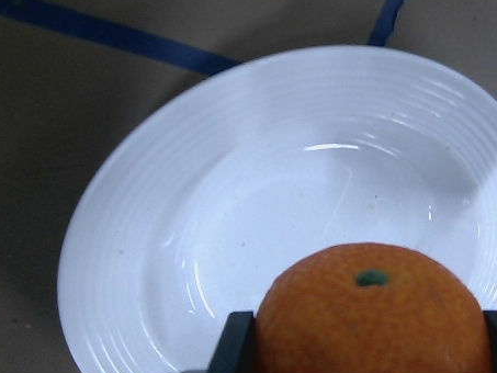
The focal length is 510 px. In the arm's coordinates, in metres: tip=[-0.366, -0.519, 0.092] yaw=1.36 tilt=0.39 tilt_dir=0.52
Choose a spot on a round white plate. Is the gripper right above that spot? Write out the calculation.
Round white plate: at (298, 151)
Spot straight below the gripper: (299, 199)
Offset right in the image ~ -0.001 m
Offset up in the image ~ 0.028 m
Image right, in the arm's axes = (cos(yaw), sin(yaw)) = (cos(1.36), sin(1.36)) = (0.209, 0.978)
Image up, in the arm's axes = (-sin(yaw), cos(yaw)) = (-0.978, 0.209)
Move = offset right * image right + offset up * image up = -0.001 * (0.209, 0.978) + 0.028 * (-0.978, 0.209) = (-0.028, 0.005) m
Goal = tip + move = (-0.366, -0.519) + (-0.028, 0.005) = (-0.394, -0.514) m
Length of the move = sqrt((-0.028)**2 + 0.005**2) = 0.028 m
Lined up (within 0.02 m)? 0.028 >= 0.02, so no
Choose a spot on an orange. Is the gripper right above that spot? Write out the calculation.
Orange: at (370, 329)
Spot straight below the gripper: (299, 199)
Offset right in the image ~ -0.006 m (measured in the arm's xy plane; from this camera angle, the point appears right of the landing spot)
Offset up in the image ~ 0.021 m (measured in the arm's xy plane; from this camera angle, the point appears below the landing spot)
Image right, in the arm's axes = (cos(yaw), sin(yaw)) = (cos(1.36), sin(1.36)) = (0.209, 0.978)
Image up, in the arm's axes = (-sin(yaw), cos(yaw)) = (-0.978, 0.209)
Move = offset right * image right + offset up * image up = -0.006 * (0.209, 0.978) + 0.021 * (-0.978, 0.209) = (-0.022, -0.001) m
Goal = tip + move = (-0.366, -0.519) + (-0.022, -0.001) = (-0.388, -0.520) m
Length of the move = sqrt((-0.022)**2 + (-0.001)**2) = 0.022 m
Lined up (within 0.02 m)? 0.022 >= 0.02, so no
